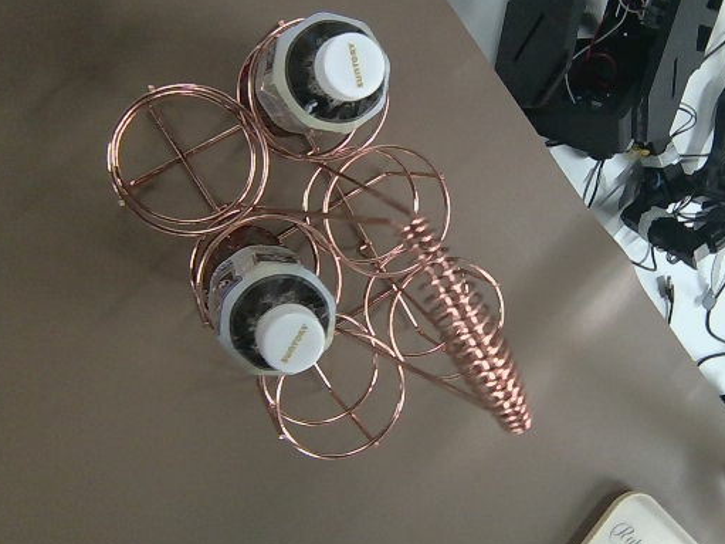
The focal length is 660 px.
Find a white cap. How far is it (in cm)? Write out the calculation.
Location: (348, 66)
Endpoints: (314, 67), (385, 67)
Span in the image = 385 - 314 = 71 px
True span: about 3.9 cm
Depth = focal length * true span / span in the image = 660 * 3.9 / 71 = 36.3 cm
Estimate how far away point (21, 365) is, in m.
0.46
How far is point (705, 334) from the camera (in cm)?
82.9
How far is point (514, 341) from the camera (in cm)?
60.1
